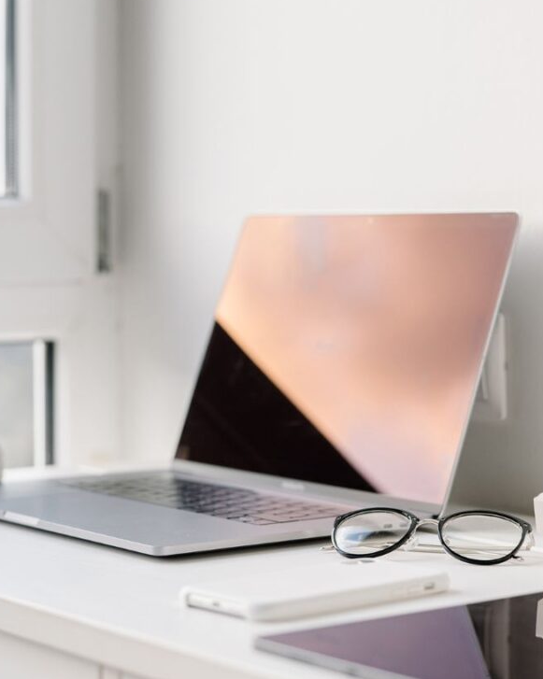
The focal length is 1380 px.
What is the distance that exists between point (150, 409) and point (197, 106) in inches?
14.5

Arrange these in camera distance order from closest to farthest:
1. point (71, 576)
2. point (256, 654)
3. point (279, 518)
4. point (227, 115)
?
1. point (256, 654)
2. point (71, 576)
3. point (279, 518)
4. point (227, 115)

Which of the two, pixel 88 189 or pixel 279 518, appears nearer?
pixel 279 518

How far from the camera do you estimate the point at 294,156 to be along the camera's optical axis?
145 centimetres

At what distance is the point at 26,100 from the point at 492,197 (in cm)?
62

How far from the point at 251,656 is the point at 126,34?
3.55 ft

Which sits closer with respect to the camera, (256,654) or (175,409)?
(256,654)

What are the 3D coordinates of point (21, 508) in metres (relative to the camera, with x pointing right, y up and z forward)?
(-0.21, -0.14, 1.17)

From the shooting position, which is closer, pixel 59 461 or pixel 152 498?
pixel 152 498

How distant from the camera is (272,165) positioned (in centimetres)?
148

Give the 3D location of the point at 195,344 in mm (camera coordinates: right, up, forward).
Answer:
(-87, -5, 1585)

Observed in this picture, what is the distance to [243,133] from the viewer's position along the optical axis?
151 centimetres

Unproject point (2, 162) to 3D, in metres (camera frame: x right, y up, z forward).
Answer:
(-0.31, 0.21, 1.61)

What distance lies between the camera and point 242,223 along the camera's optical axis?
4.95 feet

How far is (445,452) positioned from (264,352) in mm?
270

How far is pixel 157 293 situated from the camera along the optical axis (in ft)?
5.39

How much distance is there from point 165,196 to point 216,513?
563 millimetres

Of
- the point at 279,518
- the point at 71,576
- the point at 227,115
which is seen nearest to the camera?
the point at 71,576

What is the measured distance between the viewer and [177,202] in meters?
1.60

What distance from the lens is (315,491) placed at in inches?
49.4

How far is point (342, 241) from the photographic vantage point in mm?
1321

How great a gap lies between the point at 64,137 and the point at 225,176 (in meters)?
0.22

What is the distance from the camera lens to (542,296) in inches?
47.9
